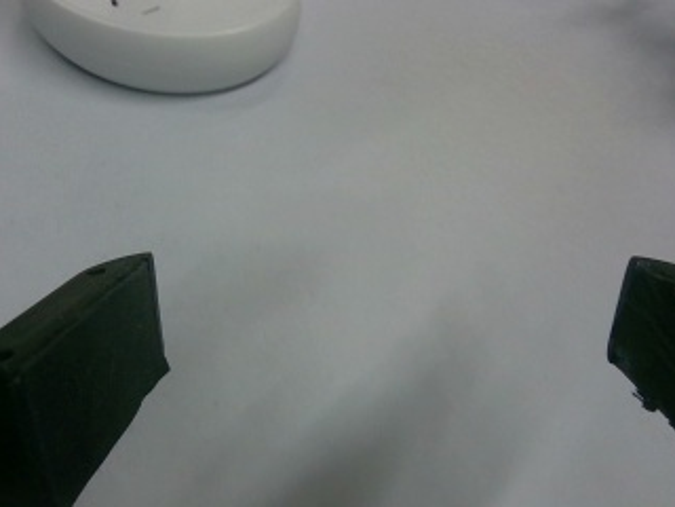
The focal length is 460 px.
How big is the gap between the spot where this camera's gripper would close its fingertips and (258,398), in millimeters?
54

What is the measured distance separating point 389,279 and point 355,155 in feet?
0.205

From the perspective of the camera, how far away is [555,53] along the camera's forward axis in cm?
29.1

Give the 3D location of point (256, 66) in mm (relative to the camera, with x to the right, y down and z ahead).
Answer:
(-36, -83, 204)

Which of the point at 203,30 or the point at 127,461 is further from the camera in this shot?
the point at 203,30

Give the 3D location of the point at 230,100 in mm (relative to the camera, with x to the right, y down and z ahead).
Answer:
(-47, -67, 202)

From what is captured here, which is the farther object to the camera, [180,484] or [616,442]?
[616,442]

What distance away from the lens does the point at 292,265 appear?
6.44 inches

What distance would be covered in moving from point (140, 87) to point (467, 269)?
0.151 meters

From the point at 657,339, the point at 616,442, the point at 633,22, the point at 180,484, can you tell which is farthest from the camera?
the point at 633,22

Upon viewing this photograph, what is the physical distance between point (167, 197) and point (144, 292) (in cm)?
9.6

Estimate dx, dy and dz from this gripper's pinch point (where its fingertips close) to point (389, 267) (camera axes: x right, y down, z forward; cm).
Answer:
(0.9, -0.2, 5.9)

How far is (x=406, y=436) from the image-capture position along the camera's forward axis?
0.457 feet

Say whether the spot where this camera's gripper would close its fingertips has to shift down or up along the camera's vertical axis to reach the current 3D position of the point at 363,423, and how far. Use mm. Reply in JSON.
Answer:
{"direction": "down", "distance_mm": 44}

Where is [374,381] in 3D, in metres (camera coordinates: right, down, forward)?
(0.012, 0.041, 0.147)

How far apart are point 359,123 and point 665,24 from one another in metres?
0.312

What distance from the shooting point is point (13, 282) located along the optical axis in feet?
0.456

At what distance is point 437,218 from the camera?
190 millimetres

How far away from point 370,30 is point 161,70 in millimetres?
128

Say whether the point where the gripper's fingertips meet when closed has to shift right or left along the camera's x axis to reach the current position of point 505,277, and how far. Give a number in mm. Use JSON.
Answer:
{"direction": "right", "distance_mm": 56}

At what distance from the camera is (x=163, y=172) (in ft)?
0.569

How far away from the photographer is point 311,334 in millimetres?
151

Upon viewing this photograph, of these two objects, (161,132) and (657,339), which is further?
(161,132)

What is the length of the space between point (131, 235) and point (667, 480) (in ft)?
0.647

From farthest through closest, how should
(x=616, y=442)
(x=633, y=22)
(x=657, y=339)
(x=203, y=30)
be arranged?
1. (x=633, y=22)
2. (x=203, y=30)
3. (x=616, y=442)
4. (x=657, y=339)

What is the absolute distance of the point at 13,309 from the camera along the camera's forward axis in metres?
0.134

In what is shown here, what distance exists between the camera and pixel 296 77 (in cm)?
22.1
